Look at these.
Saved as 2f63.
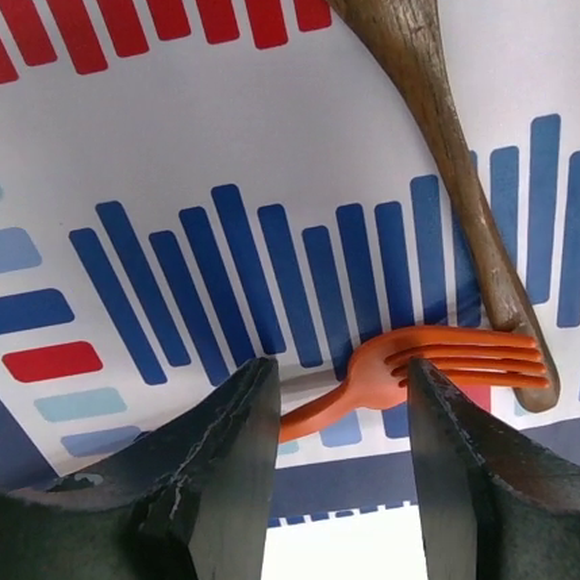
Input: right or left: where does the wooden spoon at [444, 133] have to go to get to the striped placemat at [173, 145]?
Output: left
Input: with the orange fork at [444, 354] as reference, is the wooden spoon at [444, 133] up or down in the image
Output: up
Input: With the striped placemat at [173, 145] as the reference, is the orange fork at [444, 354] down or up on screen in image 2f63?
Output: down
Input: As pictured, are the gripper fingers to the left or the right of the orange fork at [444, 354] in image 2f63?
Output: left
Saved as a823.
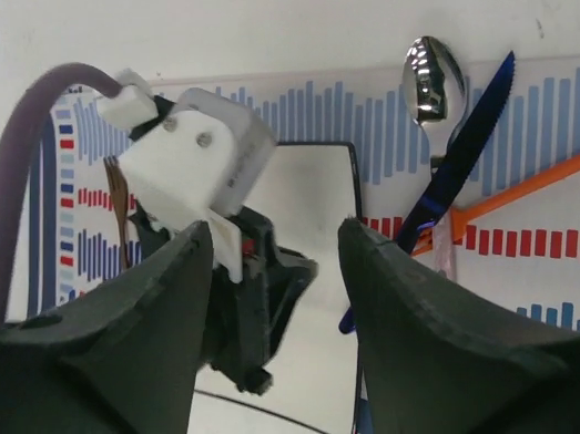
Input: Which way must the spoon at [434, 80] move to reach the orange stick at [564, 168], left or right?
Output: right
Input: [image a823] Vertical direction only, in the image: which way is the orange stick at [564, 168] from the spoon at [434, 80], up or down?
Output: down
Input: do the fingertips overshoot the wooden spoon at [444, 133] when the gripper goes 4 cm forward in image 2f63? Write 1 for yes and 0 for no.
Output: 1
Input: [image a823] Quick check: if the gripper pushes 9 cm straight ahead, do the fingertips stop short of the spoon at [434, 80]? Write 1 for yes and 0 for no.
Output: 1
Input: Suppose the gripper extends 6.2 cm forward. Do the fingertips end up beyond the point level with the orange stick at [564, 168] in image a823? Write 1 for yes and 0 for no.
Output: 0
